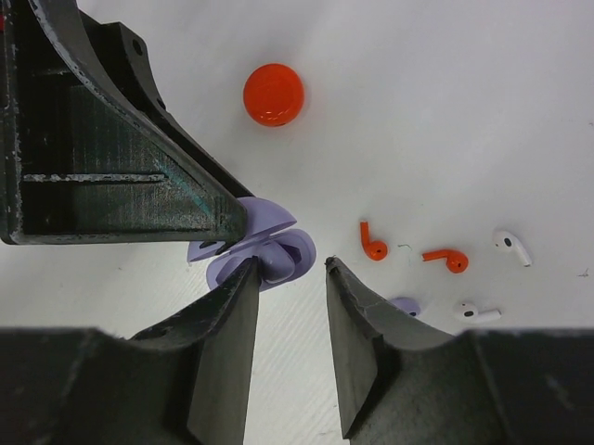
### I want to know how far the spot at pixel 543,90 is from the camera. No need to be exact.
From the lens, the spot at pixel 543,90 is about 0.26 m away.

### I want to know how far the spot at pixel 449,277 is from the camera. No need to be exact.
From the lens, the spot at pixel 449,277 is about 0.27 m away.

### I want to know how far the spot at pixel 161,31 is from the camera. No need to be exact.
From the lens, the spot at pixel 161,31 is about 0.32 m away.

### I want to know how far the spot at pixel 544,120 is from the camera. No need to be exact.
From the lens, the spot at pixel 544,120 is about 0.26 m away.

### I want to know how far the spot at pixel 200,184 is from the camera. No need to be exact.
From the lens, the spot at pixel 200,184 is about 0.13 m away.

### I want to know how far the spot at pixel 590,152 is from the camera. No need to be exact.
From the lens, the spot at pixel 590,152 is about 0.25 m away.

